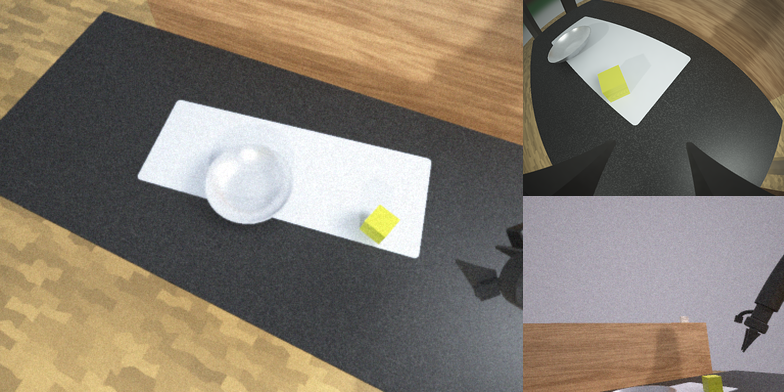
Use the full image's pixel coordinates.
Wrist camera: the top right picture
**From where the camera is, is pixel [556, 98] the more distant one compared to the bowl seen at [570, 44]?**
nope

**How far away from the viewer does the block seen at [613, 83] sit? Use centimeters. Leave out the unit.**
18.9

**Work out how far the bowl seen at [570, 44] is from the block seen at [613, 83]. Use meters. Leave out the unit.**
0.317

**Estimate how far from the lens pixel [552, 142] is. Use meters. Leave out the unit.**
0.183

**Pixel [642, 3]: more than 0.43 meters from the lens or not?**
yep

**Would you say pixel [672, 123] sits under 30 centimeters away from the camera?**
yep

